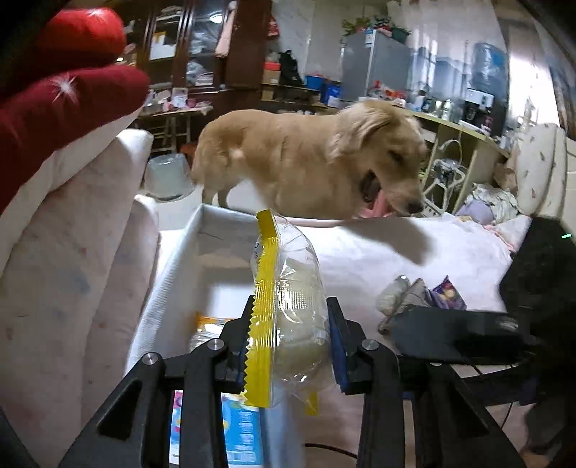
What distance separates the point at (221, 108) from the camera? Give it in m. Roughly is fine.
Approximately 1.59 m.
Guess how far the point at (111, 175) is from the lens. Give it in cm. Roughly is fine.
Approximately 17 cm.
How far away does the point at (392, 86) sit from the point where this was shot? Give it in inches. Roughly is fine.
Approximately 52 in.
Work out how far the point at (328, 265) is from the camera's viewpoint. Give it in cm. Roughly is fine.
Approximately 38 cm.
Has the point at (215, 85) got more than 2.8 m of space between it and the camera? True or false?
False.
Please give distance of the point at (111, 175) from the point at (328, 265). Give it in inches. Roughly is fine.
Approximately 14 in.
